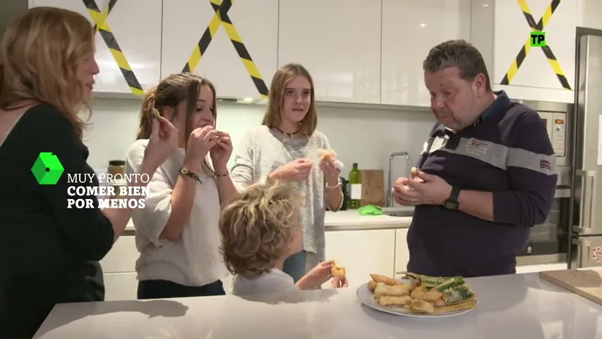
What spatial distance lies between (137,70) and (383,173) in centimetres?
165

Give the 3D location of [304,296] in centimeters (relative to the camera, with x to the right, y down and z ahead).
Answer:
(1, 29, 109)

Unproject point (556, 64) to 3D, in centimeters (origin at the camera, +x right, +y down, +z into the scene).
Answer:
(154, -63, 291)

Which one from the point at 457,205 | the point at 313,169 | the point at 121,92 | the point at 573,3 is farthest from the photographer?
the point at 573,3

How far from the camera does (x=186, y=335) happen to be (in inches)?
34.0

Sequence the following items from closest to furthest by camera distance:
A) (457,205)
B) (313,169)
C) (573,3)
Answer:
(457,205)
(313,169)
(573,3)

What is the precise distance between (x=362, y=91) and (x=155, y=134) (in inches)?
71.9

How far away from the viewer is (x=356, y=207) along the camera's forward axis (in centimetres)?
303

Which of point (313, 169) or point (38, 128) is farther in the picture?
point (313, 169)

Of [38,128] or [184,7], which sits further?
[184,7]

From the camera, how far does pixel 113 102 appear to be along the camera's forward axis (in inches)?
108

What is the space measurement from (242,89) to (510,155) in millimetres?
1573

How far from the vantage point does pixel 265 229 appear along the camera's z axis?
1195 mm

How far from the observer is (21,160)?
953mm

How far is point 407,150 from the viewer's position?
3.28 m

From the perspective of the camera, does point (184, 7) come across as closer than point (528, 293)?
No

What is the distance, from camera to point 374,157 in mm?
3213

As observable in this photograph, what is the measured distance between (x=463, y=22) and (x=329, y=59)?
3.13 ft

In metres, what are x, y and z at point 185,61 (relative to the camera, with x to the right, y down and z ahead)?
(-0.61, -0.56, 2.52)

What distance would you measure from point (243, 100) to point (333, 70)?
21.5 inches

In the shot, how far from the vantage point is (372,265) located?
257 cm

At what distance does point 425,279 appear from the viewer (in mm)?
1080

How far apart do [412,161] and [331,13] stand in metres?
1.15
